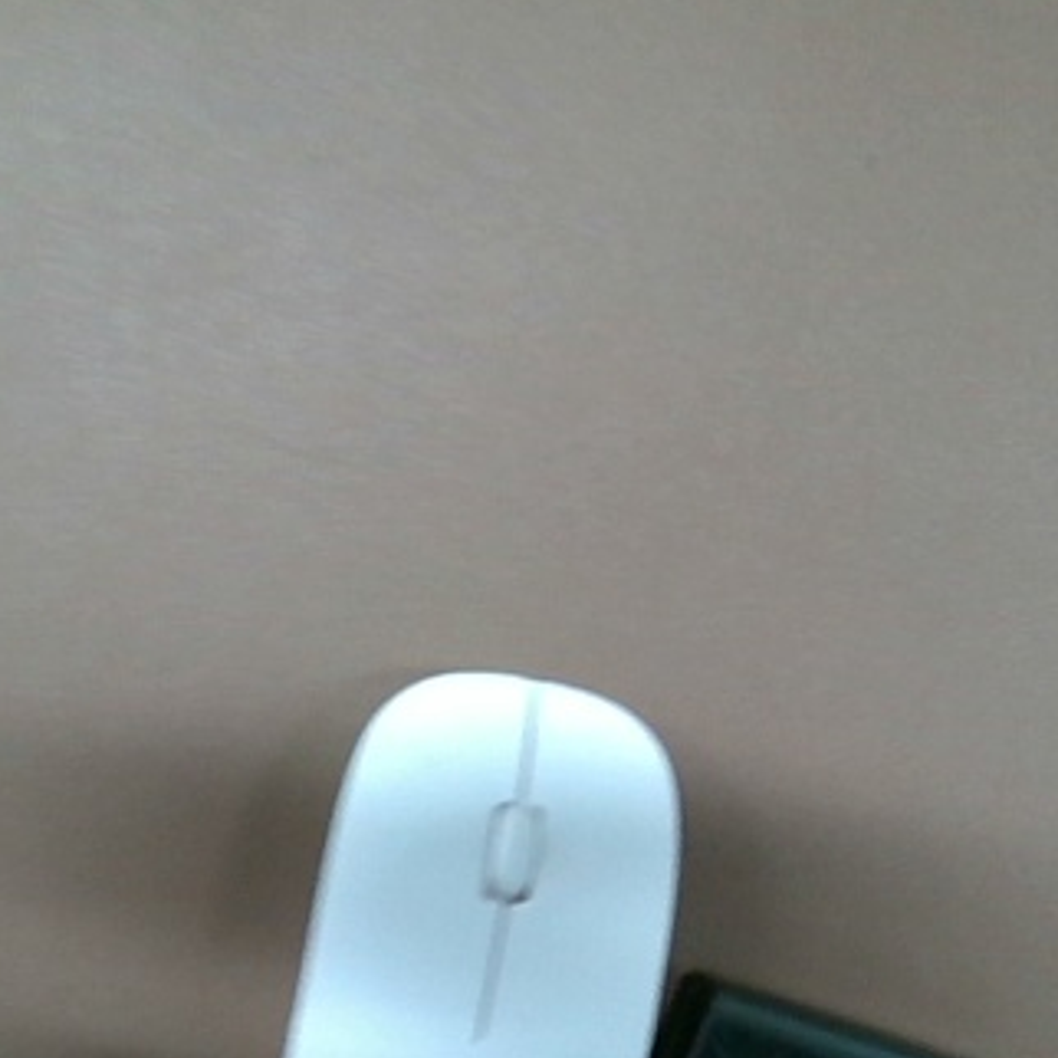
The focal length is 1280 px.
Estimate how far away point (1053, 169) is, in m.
0.217
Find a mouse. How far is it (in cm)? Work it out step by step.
Position in the image: (478, 1000)
Edges: (305, 961), (653, 1031)
Size in pixels = sqrt((653 - 305)^2 + (1031 - 961)^2) = 355 px
Physical size ≈ 5.9 cm
Depth = focal length * physical size / size in pixels = 1280 * 5.9 / 355 = 21.3 cm
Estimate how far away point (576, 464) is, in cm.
21.8
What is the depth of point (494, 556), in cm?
21.9
